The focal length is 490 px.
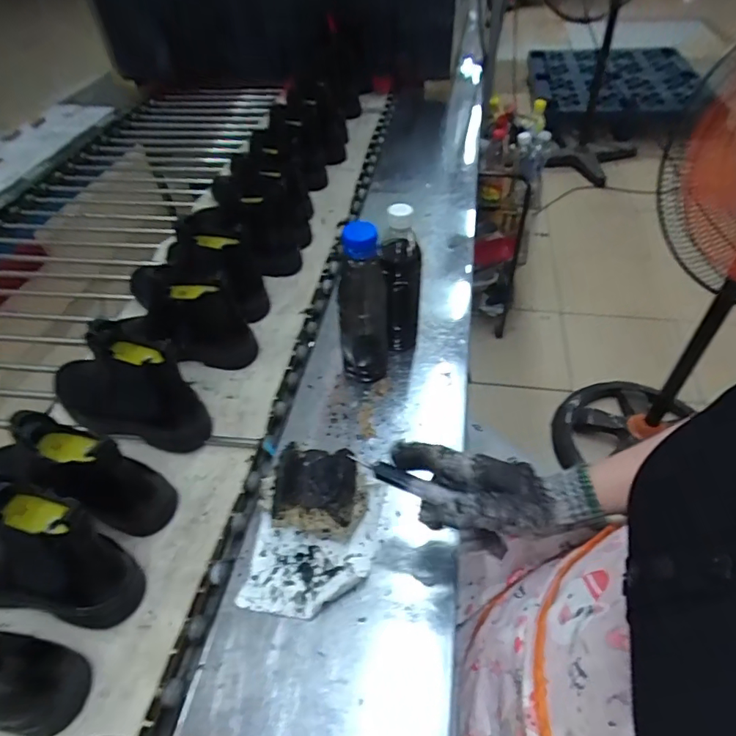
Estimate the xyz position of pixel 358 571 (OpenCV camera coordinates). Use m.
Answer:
(-0.009, 0.205, 0.496)

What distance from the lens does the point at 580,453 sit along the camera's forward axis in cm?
138.8

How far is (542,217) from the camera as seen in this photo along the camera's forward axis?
2.11 meters

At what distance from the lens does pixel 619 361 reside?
1780 mm

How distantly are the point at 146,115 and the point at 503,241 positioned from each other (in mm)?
1186

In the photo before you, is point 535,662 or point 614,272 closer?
point 535,662

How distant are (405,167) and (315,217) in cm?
34.3

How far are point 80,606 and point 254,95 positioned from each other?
1399mm

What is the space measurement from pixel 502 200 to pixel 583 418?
66.5 cm

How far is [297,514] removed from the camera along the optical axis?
499mm

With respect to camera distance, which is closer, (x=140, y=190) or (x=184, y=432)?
(x=184, y=432)

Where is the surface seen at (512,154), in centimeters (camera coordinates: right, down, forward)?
(40.0, -59.3, 136.8)

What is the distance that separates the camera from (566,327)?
1753 millimetres

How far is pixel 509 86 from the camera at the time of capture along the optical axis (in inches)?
85.61

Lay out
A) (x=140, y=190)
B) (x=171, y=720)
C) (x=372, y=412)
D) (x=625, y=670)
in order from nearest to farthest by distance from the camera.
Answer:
1. (x=625, y=670)
2. (x=171, y=720)
3. (x=372, y=412)
4. (x=140, y=190)

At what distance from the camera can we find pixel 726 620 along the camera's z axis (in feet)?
0.64

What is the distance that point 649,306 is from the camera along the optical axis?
5.766 feet

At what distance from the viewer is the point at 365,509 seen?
540mm

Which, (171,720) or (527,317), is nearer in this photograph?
(171,720)

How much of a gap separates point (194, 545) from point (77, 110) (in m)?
1.44

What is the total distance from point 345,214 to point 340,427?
595 millimetres

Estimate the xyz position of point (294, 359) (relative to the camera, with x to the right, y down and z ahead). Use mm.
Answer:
(-115, -13, 770)

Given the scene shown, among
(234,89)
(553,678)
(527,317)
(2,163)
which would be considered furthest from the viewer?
(527,317)
